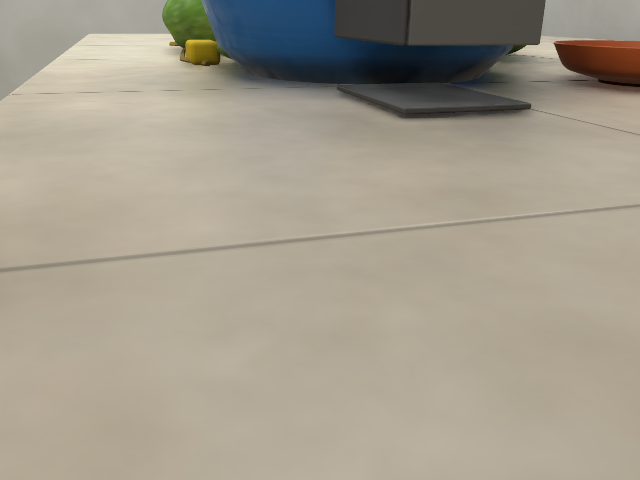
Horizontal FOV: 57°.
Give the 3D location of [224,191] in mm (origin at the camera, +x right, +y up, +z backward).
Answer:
(-48, 24, -298)

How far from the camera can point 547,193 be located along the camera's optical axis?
0.988 feet

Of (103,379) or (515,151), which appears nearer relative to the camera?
(103,379)

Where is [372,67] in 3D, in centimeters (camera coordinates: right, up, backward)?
(6.4, 21.2, -72.5)

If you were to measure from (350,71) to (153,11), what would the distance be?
2.800 metres

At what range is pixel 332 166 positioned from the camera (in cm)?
34.9

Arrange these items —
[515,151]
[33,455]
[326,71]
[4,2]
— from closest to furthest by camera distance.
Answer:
[33,455] < [515,151] < [326,71] < [4,2]

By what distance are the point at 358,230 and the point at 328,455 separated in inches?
5.32

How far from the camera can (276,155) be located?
374 mm

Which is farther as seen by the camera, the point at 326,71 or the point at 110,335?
the point at 326,71

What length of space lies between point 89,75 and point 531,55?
98.6cm

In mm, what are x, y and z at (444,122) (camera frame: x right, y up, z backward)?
(105, 99, -496)

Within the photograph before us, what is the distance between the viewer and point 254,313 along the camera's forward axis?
0.177m

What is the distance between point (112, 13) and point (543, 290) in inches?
132.70

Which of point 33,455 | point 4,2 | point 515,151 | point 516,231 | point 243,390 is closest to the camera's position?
point 33,455

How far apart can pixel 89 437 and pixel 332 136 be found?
1.102ft

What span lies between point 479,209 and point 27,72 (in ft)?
11.001

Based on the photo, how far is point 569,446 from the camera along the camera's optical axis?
0.124 m

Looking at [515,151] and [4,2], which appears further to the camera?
[4,2]

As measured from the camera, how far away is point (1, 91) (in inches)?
121.46

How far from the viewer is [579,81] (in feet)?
2.703

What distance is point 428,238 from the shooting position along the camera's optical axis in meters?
0.238

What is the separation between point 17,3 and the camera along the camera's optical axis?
2973mm
